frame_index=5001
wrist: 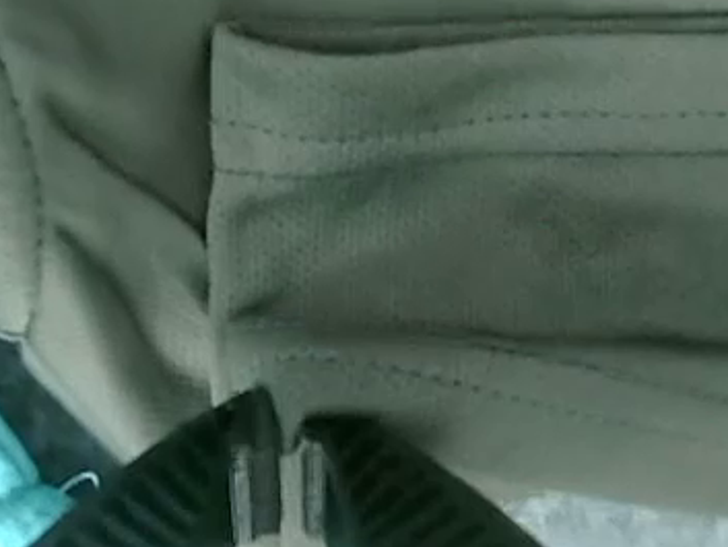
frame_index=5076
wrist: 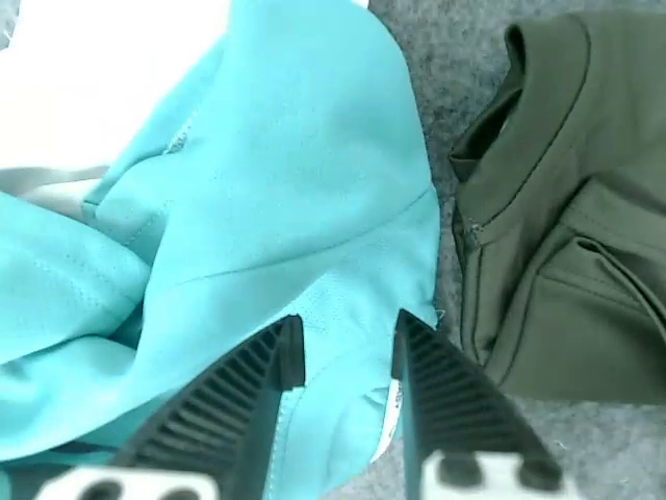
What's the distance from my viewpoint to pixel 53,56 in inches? 5.9 inches
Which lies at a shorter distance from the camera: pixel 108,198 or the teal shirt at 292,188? the teal shirt at 292,188
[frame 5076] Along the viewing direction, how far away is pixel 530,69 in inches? 5.3 inches
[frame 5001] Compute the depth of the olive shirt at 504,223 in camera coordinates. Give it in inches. 5.1 inches
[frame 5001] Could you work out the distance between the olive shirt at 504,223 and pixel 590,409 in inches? 1.2 inches
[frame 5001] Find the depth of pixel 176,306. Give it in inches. 5.0 inches
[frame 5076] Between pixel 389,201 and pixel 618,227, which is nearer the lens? pixel 389,201
